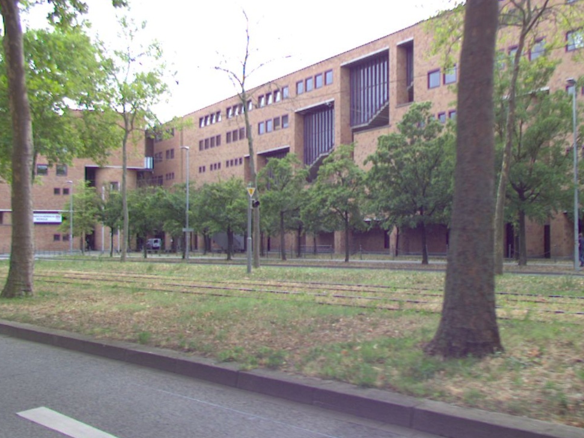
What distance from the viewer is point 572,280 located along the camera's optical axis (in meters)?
24.1

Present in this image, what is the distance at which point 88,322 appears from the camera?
945cm

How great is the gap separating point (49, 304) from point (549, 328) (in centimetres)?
977

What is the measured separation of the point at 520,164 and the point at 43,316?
83.9ft

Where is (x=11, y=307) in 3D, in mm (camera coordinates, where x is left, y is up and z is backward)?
(5467, -1687, -12089)

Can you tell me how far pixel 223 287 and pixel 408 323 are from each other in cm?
1090

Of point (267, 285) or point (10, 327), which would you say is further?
point (267, 285)

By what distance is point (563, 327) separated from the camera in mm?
8347

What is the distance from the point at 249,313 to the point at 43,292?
324 inches

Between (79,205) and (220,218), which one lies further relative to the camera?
(79,205)

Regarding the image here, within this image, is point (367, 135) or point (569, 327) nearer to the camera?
point (569, 327)

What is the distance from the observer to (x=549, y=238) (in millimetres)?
45995

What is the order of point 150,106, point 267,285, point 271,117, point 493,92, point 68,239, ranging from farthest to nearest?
point 68,239 > point 271,117 > point 150,106 > point 267,285 > point 493,92

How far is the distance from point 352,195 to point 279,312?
29.0m

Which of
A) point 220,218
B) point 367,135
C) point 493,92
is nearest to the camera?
point 493,92

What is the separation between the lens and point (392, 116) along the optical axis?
5593cm

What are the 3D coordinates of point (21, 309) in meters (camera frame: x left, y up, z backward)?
(5.09, -1.67, -11.65)

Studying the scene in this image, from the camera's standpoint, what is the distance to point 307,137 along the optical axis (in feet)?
227

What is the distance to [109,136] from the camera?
1708 inches

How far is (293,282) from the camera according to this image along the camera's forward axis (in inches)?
797

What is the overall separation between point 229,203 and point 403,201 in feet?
60.5

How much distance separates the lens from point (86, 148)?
46.0 meters

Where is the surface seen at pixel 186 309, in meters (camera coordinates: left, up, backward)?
(1.98, -1.67, -11.49)
